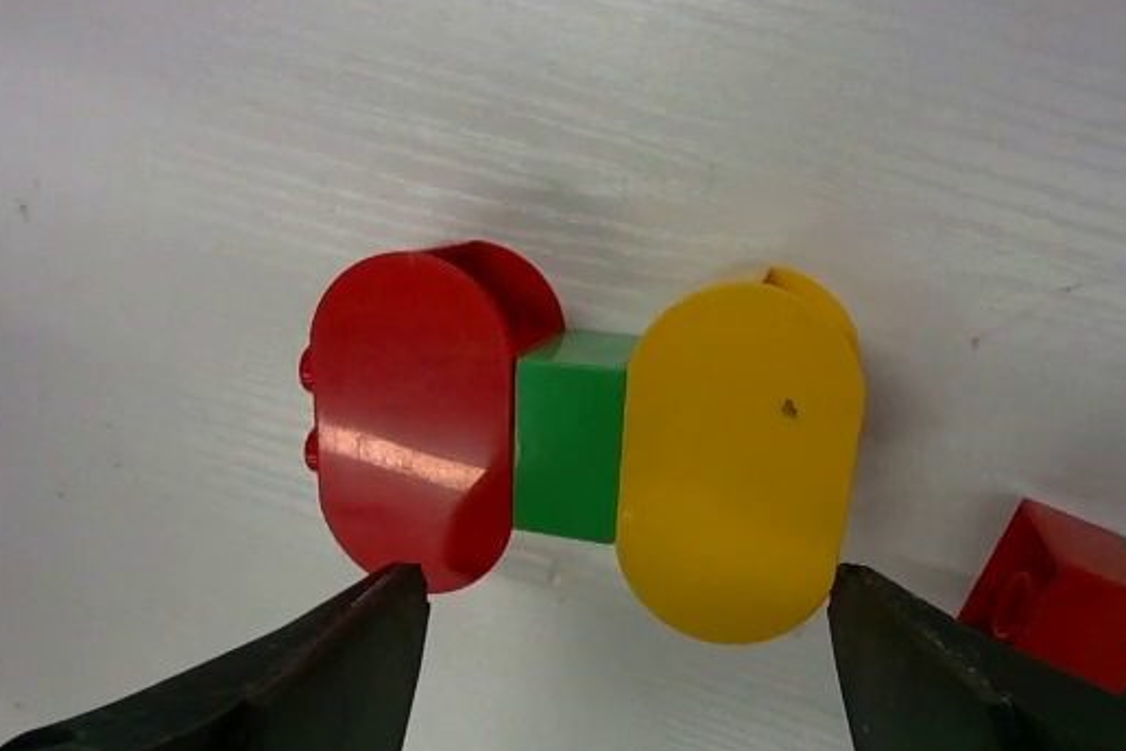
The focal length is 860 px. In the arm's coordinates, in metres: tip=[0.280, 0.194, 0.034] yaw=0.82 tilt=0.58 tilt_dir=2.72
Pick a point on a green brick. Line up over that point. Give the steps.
Green brick: pixel (570, 380)
Where the gripper would land: (625, 579)
Offset right in the image ≈ -0.009 m
Offset up in the image ≈ 0.035 m
Image right, in the arm's axes = (cos(yaw), sin(yaw)) = (cos(0.82), sin(0.82)) = (0.682, 0.731)
Image up, in the arm's axes = (-sin(yaw), cos(yaw)) = (-0.731, 0.682)
Move = offset right × image right + offset up × image up = -0.009 × (0.682, 0.731) + 0.035 × (-0.731, 0.682) = (-0.032, 0.017) m
New position = tip + move = (0.280, 0.194) + (-0.032, 0.017) = (0.248, 0.211) m
Length of the move = √((-0.032)² + 0.017²) = 0.036 m
Lined up to begin with (within 0.02 m)? 0.036 ≥ 0.02, so no
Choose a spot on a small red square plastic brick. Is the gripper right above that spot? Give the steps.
Small red square plastic brick: pixel (1063, 592)
Where the gripper would land: (625, 579)
Offset right in the image ≈ 0.071 m
Offset up in the image ≈ 0.003 m
Image right, in the arm's axes = (cos(yaw), sin(yaw)) = (cos(0.82), sin(0.82)) = (0.682, 0.731)
Image up, in the arm's axes = (-sin(yaw), cos(yaw)) = (-0.731, 0.682)
Move = offset right × image right + offset up × image up = 0.071 × (0.682, 0.731) + 0.003 × (-0.731, 0.682) = (0.046, 0.054) m
New position = tip + move = (0.280, 0.194) + (0.046, 0.054) = (0.326, 0.248) m
Length of the move = √(0.046² + 0.054²) = 0.071 m
Lined up (within 0.02 m)? 0.071 ≥ 0.02, so no
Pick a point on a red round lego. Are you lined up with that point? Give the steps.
Red round lego: pixel (409, 356)
Where the gripper would land: (625, 579)
Offset right in the image ≈ -0.038 m
Offset up in the image ≈ 0.039 m
Image right, in the arm's axes = (cos(yaw), sin(yaw)) = (cos(0.82), sin(0.82)) = (0.682, 0.731)
Image up, in the arm's axes = (-sin(yaw), cos(yaw)) = (-0.731, 0.682)
Move = offset right × image right + offset up × image up = -0.038 × (0.682, 0.731) + 0.039 × (-0.731, 0.682) = (-0.054, -0.001) m
New position = tip + move = (0.280, 0.194) + (-0.054, -0.001) = (0.226, 0.193) m
Length of the move = √((-0.054)² + (-0.001)²) = 0.054 m
Lined up (within 0.02 m)? 0.054 ≥ 0.02, so no
